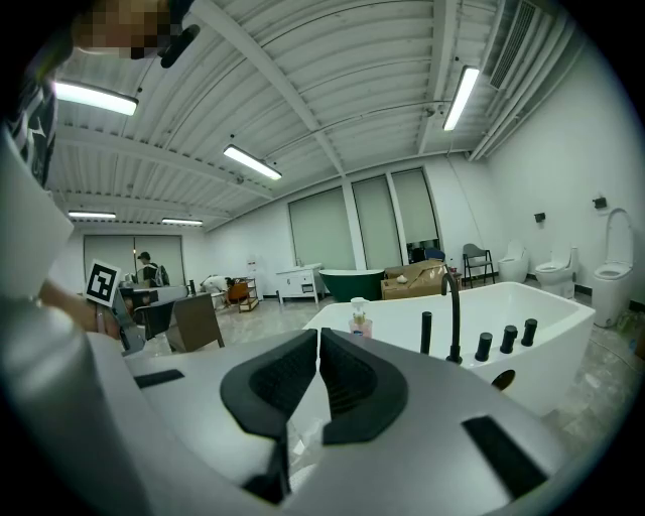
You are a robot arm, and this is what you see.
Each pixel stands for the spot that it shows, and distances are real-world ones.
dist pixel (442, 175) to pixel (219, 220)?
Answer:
roughly 6.62 m
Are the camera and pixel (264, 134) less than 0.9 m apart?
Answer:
no
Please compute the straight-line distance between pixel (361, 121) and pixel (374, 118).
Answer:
roughly 0.21 m
